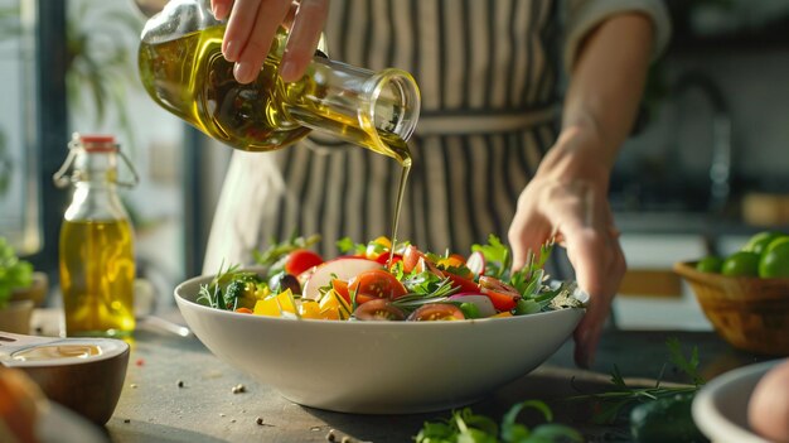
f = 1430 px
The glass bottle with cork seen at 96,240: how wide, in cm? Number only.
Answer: 6.9
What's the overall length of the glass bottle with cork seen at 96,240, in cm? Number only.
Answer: 18.6
